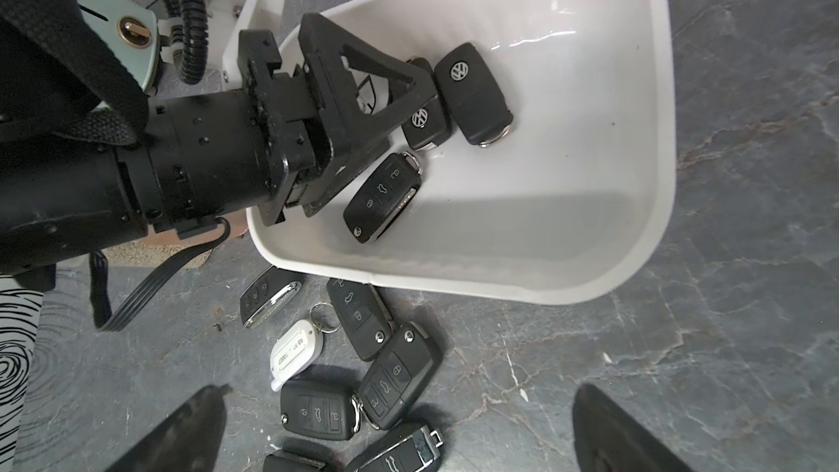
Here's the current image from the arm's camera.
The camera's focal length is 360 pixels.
the car key at (404, 367) fingertip range ... 0.138 meters
